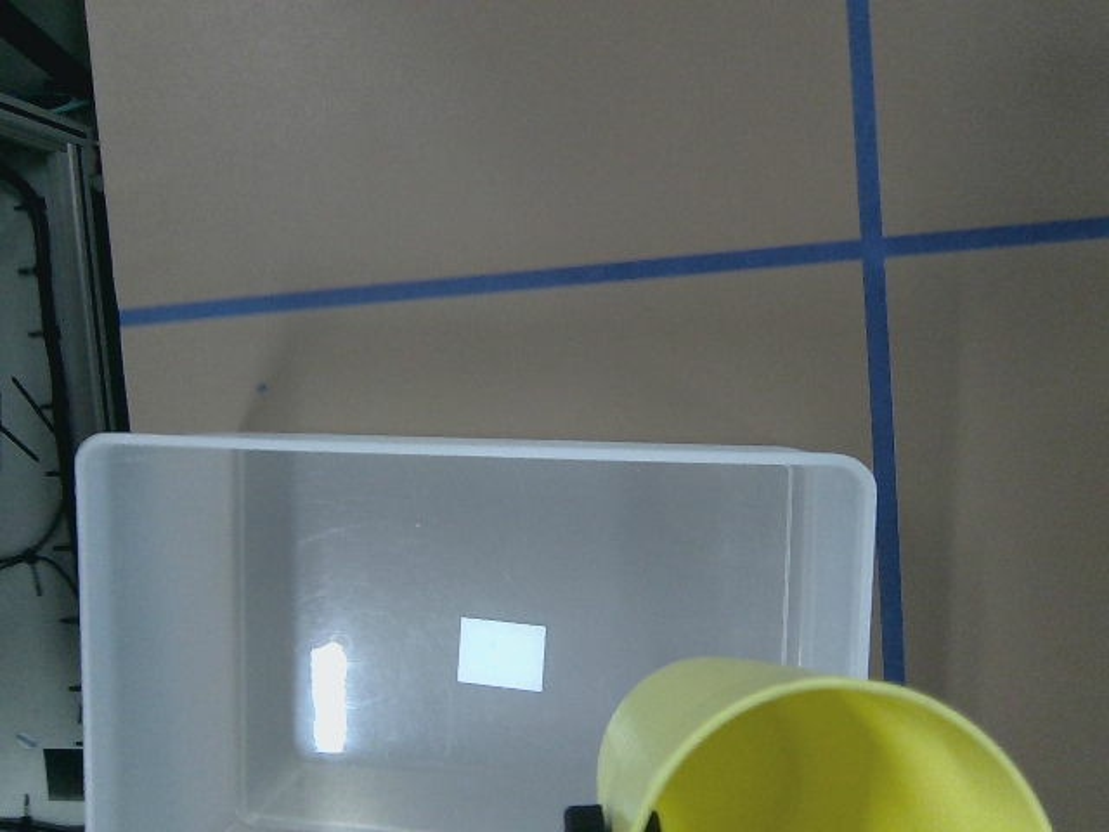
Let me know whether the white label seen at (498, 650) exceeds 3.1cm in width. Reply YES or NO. YES
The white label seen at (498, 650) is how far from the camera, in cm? ~42.0cm
